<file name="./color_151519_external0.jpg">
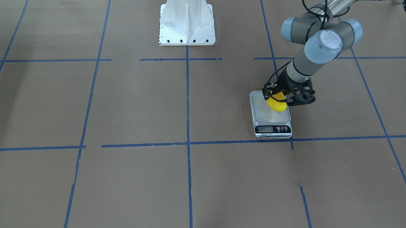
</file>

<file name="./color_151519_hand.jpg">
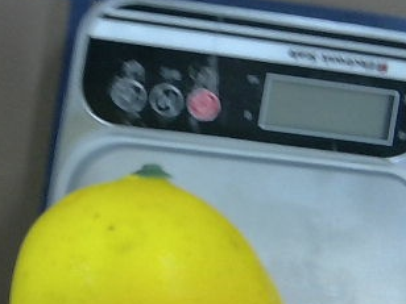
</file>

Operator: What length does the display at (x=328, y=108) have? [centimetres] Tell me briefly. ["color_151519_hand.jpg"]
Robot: Estimated 5.4 cm.
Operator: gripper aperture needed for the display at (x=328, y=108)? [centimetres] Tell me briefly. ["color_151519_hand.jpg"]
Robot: Just about 2.2 cm.
